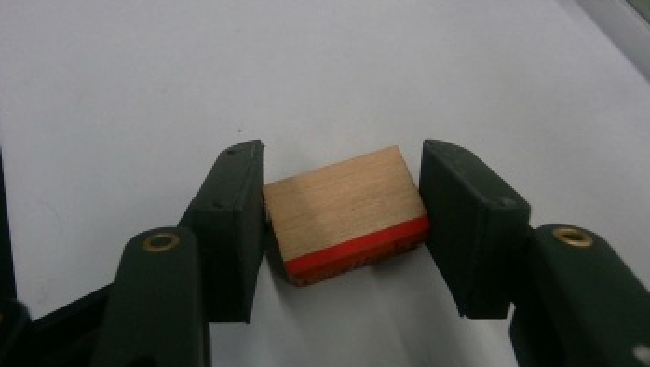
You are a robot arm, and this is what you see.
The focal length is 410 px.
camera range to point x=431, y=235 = 9.4cm
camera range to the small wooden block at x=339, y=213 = 9.5cm
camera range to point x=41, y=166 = 11.8cm
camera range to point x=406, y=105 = 12.4cm
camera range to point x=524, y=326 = 6.7cm
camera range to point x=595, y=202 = 11.1cm
